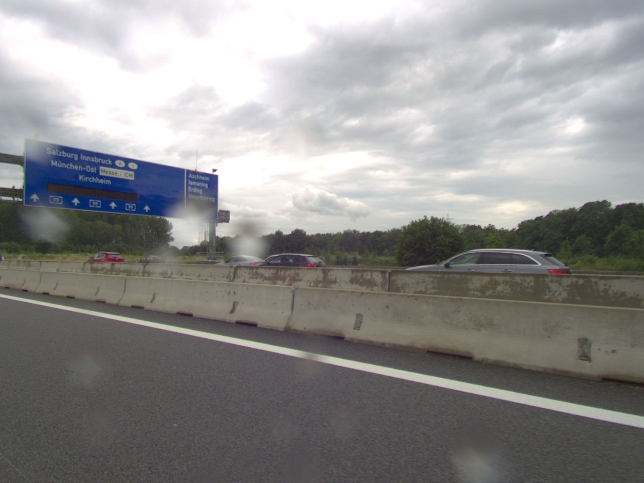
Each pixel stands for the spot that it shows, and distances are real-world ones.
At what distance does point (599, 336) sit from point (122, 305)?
1024cm

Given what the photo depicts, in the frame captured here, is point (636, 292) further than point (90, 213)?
No

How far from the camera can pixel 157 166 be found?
44.9m

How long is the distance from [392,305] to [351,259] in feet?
243

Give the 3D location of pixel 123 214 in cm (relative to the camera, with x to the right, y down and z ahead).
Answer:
(-2010, -265, 4164)

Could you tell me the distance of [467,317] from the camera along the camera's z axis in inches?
235

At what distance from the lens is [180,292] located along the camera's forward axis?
32.0 ft

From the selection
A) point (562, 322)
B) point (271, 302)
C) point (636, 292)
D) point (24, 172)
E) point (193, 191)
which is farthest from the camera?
point (193, 191)

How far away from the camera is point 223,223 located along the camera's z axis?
52987 mm

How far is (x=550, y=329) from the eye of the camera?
17.9 feet

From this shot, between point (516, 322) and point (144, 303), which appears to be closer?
point (516, 322)

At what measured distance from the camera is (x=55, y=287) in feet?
45.5

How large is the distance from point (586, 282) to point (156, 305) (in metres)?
9.38

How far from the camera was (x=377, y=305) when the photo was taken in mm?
6760

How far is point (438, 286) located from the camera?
10683 mm

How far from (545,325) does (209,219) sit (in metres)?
48.1

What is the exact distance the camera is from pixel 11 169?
33.8 meters

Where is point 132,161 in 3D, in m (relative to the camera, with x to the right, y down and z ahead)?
(-20.39, -8.39, 44.42)

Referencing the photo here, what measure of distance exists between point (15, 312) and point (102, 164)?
34.3 metres

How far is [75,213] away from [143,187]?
754cm

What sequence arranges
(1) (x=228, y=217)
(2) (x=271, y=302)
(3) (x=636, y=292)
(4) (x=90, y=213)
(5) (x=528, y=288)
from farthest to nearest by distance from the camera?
(1) (x=228, y=217) → (4) (x=90, y=213) → (5) (x=528, y=288) → (3) (x=636, y=292) → (2) (x=271, y=302)

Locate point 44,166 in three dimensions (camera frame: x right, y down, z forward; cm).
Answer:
(-2447, -645, 3560)

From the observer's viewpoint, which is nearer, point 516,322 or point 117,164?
point 516,322
